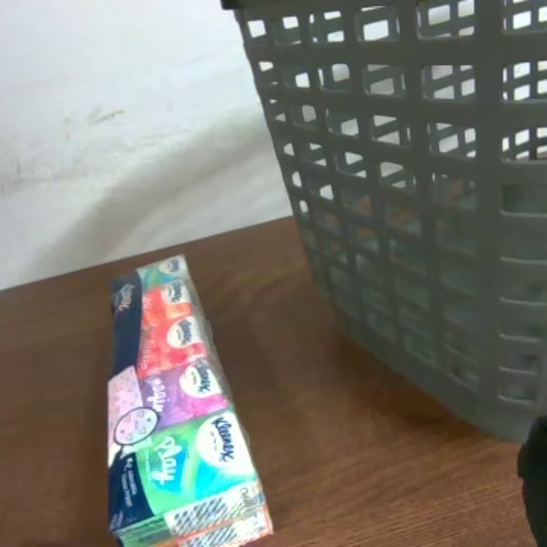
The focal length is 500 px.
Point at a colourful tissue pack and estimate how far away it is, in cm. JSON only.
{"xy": [187, 500], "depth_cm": 23.6}
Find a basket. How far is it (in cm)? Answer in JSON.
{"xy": [532, 183], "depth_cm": 18.0}
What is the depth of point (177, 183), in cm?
59.3
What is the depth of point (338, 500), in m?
0.278
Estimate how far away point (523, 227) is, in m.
0.194
